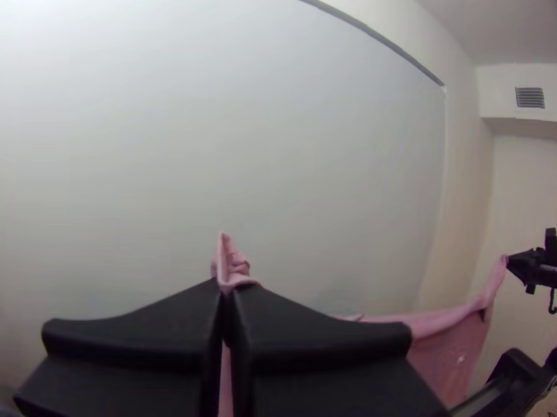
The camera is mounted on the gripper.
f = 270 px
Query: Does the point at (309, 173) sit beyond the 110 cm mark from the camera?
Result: no
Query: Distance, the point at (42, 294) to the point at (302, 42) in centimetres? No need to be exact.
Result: approx. 89 cm
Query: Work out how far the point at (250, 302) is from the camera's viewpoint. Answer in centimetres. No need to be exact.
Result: approx. 7 cm
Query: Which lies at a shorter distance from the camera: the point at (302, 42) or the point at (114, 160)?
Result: the point at (114, 160)
